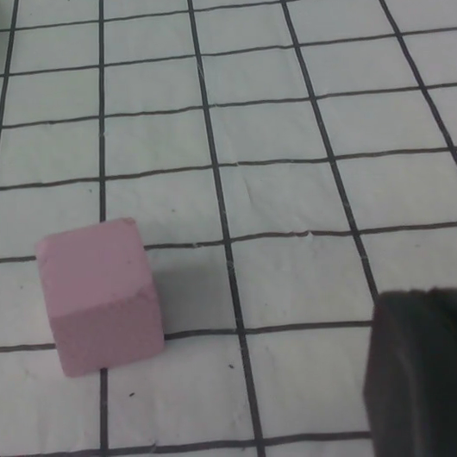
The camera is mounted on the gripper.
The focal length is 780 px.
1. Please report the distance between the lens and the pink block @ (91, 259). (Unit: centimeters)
Maybe 25 centimeters.
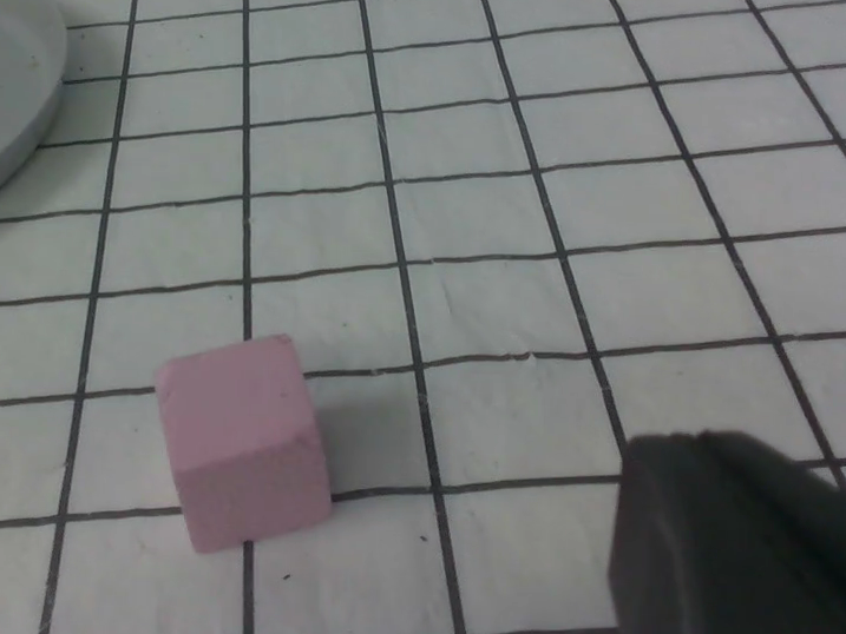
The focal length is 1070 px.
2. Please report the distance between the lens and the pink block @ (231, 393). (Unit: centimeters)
Maybe 25 centimeters.
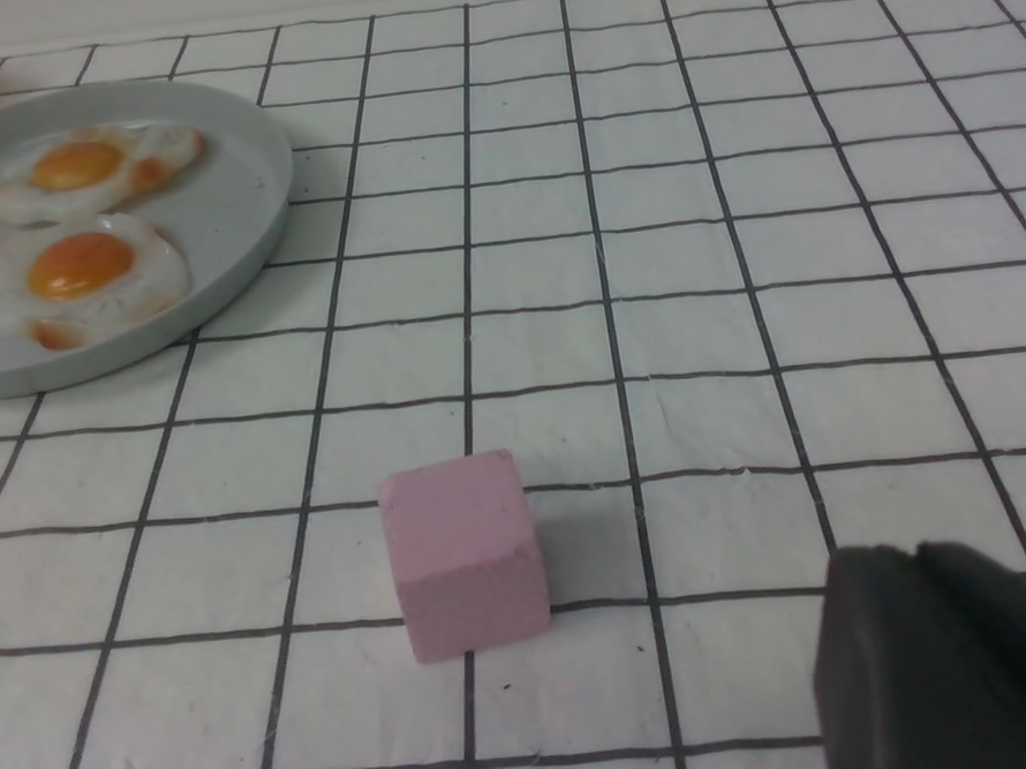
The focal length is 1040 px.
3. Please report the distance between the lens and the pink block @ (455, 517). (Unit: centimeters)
Maybe 25 centimeters.
